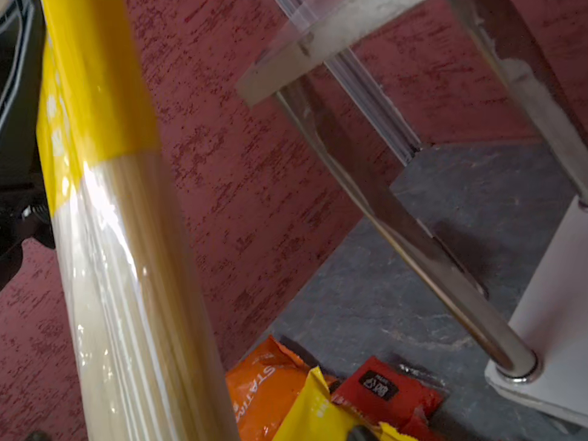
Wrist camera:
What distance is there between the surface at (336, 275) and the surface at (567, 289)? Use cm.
35.9
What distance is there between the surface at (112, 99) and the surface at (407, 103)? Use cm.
74.0
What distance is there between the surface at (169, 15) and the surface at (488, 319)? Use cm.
61.1
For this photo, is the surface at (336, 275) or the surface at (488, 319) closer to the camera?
surface at (488, 319)
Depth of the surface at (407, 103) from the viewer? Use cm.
79.2
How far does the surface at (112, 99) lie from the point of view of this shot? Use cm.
11.0
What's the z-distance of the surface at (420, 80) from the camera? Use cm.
72.2
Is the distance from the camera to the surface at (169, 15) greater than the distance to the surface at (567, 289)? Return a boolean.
True
